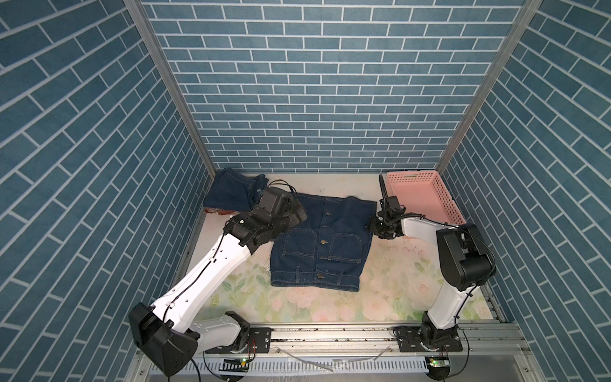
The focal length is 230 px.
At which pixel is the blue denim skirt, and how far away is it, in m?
(230, 190), 1.060 m
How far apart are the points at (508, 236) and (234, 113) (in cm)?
115.5
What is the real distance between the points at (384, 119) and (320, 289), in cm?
75.5
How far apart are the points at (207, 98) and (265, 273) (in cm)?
74.3
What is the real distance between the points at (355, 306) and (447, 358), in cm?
31.3
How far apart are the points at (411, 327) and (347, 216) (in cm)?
47.0
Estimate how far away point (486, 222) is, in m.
0.920
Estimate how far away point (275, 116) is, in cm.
101.7
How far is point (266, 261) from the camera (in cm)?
92.9
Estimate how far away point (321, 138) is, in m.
1.110
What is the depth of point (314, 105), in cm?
98.5
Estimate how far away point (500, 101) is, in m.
0.861
